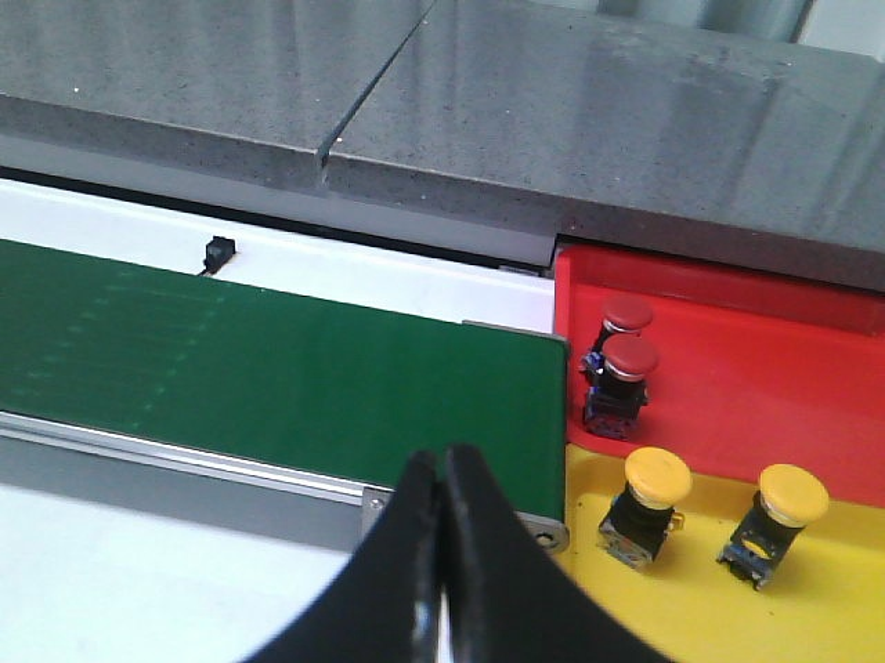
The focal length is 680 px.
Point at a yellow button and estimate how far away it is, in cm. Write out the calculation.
Location: (794, 496)
Opposite edges: (787, 464), (802, 526)
Apparent size = √((802 − 787)² + (526 − 464)²) = 64 px
Actual size ≈ 3.5 cm
Distance from the camera = focal length × actual size ÷ apparent size = 680 × 3.5 ÷ 64 = 37.2 cm
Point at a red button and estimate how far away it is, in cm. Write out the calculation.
Location: (628, 311)
Opposite edges: (603, 306), (652, 318)
Apparent size = √((652 − 603)² + (318 − 306)²) = 50 px
Actual size ≈ 3.5 cm
Distance from the camera = focal length × actual size ÷ apparent size = 680 × 3.5 ÷ 50 = 47.6 cm
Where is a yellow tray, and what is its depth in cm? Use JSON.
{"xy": [819, 611], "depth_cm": 41.1}
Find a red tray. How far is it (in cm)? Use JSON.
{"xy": [769, 376], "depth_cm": 57.3}
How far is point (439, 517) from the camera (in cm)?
9.0
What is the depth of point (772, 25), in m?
1.095
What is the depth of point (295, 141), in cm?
61.5
